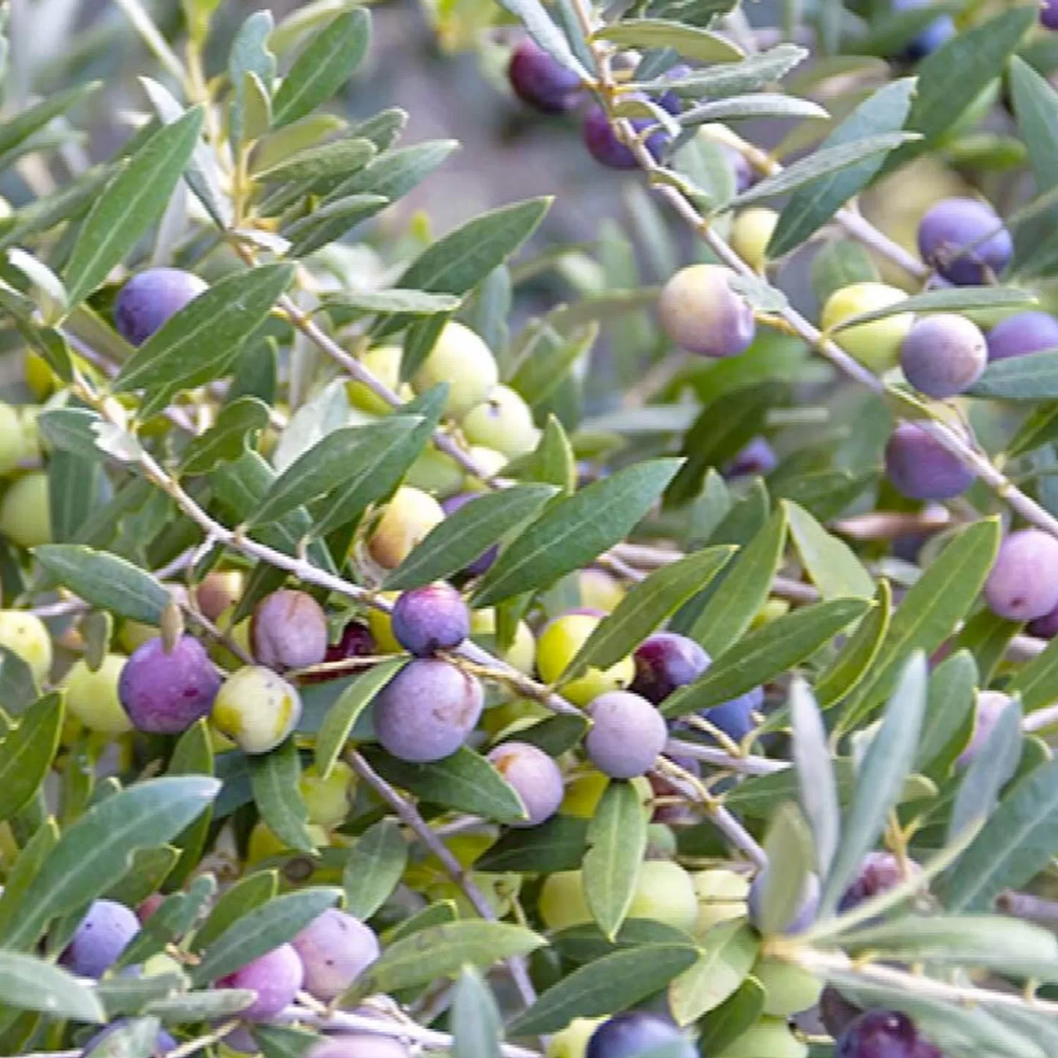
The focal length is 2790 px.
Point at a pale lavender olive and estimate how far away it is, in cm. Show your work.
Location: (427, 711)
Edges: (383, 745), (473, 676)
Span in the image = √((473 − 383)² + (745 − 676)²) = 113 px
True span ≈ 1.9 cm
Depth = focal length × true span ÷ span in the image = 2790 × 1.9 ÷ 113 = 46.9 cm
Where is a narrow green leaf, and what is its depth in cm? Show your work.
Location: (879, 778)
Edges: (824, 917), (924, 655)
Span in the image = √((924 − 824)² + (917 − 655)²) = 280 px
True span ≈ 4.1 cm
Depth = focal length × true span ÷ span in the image = 2790 × 4.1 ÷ 280 = 40.9 cm
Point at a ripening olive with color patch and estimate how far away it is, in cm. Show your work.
Location: (256, 709)
Edges: (215, 702), (300, 717)
Span in the image = √((300 − 215)² + (717 − 702)²) = 86 px
True span ≈ 1.5 cm
Depth = focal length × true span ÷ span in the image = 2790 × 1.5 ÷ 86 = 48.7 cm
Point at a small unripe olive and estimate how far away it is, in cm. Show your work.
Location: (458, 368)
Edges: (453, 319), (463, 416)
Span in the image = √((463 − 453)² + (416 − 319)²) = 98 px
True span ≈ 1.9 cm
Depth = focal length × true span ÷ span in the image = 2790 × 1.9 ÷ 98 = 54.1 cm
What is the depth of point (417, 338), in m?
0.538
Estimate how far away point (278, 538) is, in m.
0.483
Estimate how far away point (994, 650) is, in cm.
53.5
